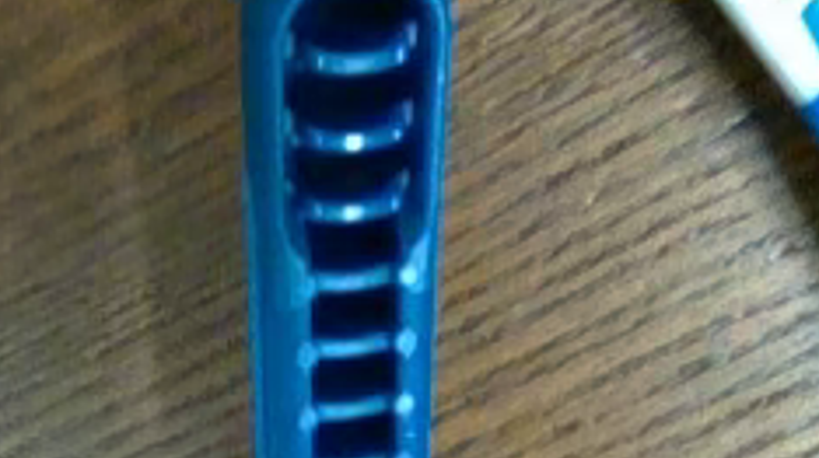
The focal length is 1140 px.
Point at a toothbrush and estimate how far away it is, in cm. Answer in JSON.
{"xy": [344, 5], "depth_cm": 6.3}
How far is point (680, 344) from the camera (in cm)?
8.0
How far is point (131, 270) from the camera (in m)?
0.080
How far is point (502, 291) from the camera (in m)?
0.079
